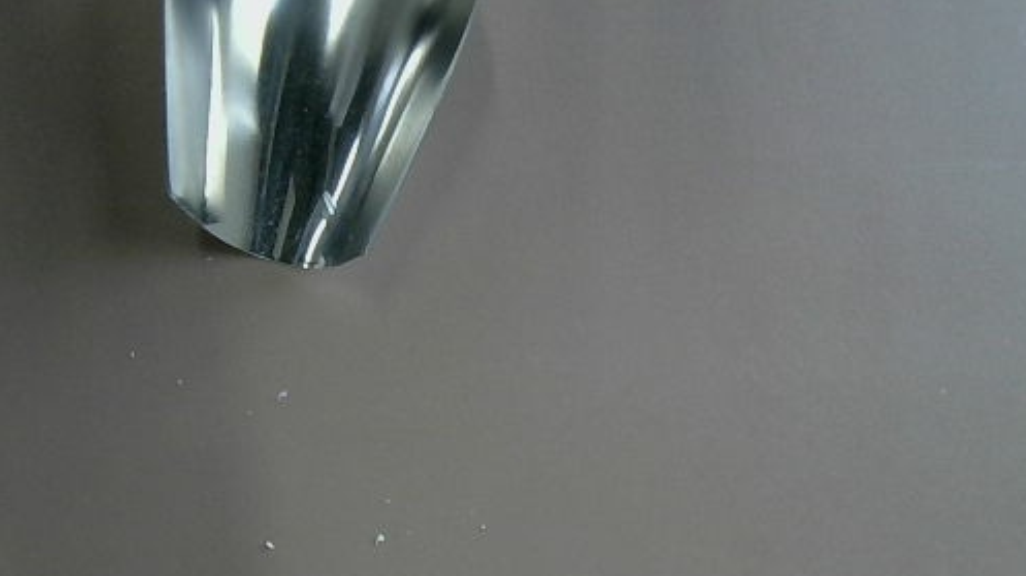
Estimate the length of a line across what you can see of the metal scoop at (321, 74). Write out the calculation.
Physical size ≈ 9.0 cm
Endpoints: (164, 74), (449, 74)
Apparent size = 449 - 164 = 285 px
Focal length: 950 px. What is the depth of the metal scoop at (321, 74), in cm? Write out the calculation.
Depth = focal length · physical size / apparent size = 950 · 9.0 / 285 = 30.0 cm
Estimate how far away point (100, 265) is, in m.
0.334
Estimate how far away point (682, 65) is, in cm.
34.9
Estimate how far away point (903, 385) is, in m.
0.367
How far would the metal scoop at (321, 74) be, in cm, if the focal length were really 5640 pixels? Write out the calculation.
Depth = focal length · physical size / apparent size = 5640 · 9.0 / 285 = 178.1 cm
